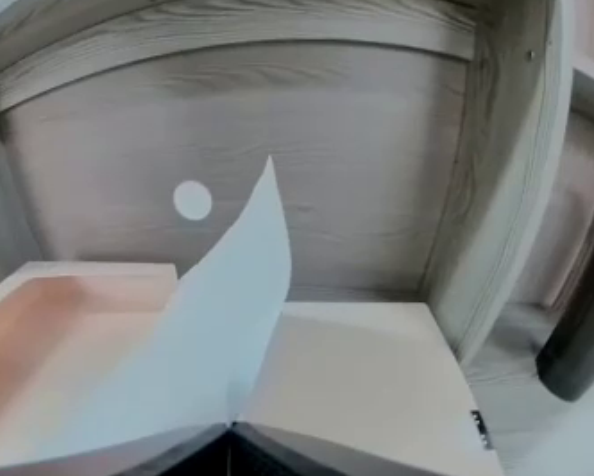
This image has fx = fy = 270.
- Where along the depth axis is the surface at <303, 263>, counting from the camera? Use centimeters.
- approximately 35.7 cm
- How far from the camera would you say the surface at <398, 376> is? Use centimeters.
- approximately 22.3 cm
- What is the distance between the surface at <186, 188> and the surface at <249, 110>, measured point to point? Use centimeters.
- approximately 11.7 cm
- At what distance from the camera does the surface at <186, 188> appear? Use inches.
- approximately 12.3 in
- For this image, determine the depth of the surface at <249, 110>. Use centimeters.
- approximately 28.0 cm
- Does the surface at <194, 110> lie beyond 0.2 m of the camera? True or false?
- true
